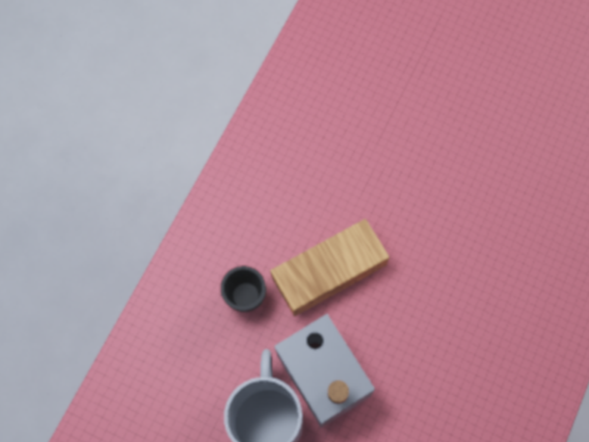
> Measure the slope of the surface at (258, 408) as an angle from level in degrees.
0°
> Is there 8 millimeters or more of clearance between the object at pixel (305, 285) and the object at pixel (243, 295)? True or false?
true
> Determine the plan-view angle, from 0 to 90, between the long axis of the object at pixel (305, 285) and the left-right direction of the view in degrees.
29°
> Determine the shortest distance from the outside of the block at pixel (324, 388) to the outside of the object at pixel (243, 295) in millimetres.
55 millimeters
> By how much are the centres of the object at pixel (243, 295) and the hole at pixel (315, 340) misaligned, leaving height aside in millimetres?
106 millimeters
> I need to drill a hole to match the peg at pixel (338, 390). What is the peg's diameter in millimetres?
23 millimeters
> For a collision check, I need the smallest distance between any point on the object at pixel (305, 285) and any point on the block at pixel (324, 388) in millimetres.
29 millimeters
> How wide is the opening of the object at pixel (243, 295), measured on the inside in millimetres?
44 millimeters
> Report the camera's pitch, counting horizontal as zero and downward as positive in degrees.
71°
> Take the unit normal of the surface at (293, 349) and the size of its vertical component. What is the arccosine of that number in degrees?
0°
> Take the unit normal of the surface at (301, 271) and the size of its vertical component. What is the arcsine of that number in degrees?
90°
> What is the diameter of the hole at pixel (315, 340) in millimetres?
20 millimeters
